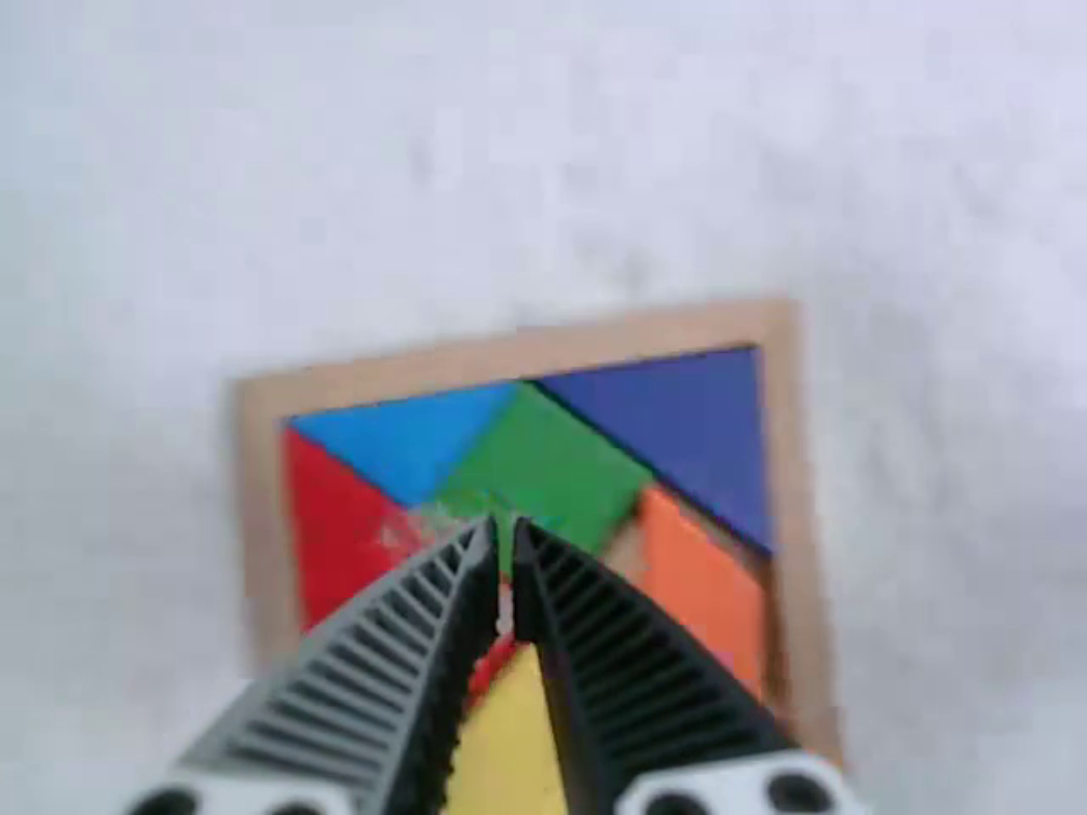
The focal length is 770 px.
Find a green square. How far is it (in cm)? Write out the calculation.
Position in the image: (540, 466)
Endpoints: (474, 445), (605, 542)
Span in pixels = sqrt((605 - 474)^2 + (542 - 445)^2) = 163 px
Actual span ≈ 3.5 cm
Distance = focal length * actual span / span in pixels = 770 * 3.5 / 163 = 16.5 cm
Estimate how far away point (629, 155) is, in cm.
17.1
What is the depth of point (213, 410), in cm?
16.6
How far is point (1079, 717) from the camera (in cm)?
17.7
